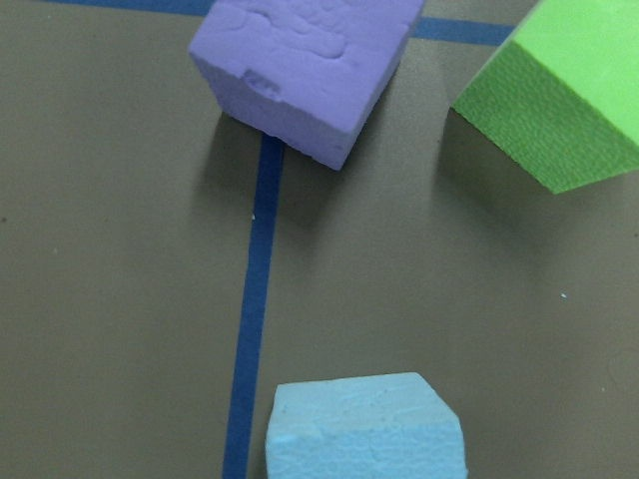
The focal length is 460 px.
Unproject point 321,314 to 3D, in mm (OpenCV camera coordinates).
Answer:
(1, 33, 198)

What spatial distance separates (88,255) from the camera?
197 millimetres

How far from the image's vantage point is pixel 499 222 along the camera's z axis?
20.2 centimetres

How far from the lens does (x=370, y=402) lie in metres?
0.16

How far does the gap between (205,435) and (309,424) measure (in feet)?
0.24

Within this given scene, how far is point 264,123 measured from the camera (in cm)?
18.4

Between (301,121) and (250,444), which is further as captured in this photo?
(250,444)

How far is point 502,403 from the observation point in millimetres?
197

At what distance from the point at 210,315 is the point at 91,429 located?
0.07 m

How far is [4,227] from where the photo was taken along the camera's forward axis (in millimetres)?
197

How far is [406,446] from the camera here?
0.438ft

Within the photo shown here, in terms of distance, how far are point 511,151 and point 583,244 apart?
0.05 metres

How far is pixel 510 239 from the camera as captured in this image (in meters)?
0.20

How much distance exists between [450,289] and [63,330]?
166 millimetres

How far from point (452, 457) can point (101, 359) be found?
145mm

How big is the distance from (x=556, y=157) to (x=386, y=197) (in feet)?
0.22

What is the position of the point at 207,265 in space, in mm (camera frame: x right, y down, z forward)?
(-48, 12, 198)

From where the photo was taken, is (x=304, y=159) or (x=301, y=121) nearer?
(x=301, y=121)

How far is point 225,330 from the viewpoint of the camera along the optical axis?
0.20m

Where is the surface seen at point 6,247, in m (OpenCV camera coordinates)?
(-0.134, 0.004, 0.196)
